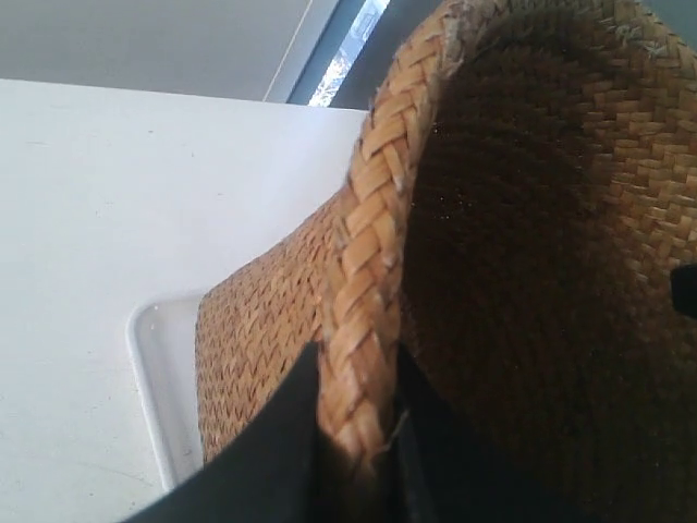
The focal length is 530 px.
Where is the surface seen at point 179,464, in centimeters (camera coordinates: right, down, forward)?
(-10.4, 14.2, 33.7)

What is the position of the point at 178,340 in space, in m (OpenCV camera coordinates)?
(-0.122, 0.074, 0.388)

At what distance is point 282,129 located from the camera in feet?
2.029

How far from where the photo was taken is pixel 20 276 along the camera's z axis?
36.6cm

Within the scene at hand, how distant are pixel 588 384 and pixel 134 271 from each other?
12.75 inches

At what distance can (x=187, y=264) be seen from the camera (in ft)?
1.432

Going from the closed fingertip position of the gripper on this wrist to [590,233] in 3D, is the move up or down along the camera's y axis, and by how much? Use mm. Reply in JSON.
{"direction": "up", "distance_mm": 33}

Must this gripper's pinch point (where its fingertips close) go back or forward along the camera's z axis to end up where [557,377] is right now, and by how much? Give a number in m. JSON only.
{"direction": "forward", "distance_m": 0.102}

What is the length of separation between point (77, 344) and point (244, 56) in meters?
0.777

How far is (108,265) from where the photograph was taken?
40.2 centimetres

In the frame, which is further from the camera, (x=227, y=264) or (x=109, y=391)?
(x=227, y=264)

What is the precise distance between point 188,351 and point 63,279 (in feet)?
0.329

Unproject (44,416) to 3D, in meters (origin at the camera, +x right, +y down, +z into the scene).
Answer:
(-0.179, 0.106, 0.320)

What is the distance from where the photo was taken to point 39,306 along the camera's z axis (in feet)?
1.179

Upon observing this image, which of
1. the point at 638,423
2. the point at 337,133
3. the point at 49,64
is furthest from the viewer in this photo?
the point at 49,64

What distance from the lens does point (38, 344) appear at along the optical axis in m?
0.343

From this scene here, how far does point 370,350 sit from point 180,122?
507 millimetres

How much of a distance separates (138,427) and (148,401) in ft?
0.055

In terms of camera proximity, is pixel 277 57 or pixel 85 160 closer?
pixel 85 160

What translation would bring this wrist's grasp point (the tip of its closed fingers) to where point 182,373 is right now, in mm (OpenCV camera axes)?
(-116, 63, 256)

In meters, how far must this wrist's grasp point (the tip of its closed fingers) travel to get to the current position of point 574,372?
0.137

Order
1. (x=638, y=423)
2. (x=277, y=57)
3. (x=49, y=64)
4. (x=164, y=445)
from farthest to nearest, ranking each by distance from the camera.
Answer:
(x=277, y=57), (x=49, y=64), (x=164, y=445), (x=638, y=423)

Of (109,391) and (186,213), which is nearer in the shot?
(109,391)

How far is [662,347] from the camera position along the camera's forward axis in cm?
20.6

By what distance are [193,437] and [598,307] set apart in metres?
0.263

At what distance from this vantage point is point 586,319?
221 millimetres

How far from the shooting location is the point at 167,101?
1.816 feet
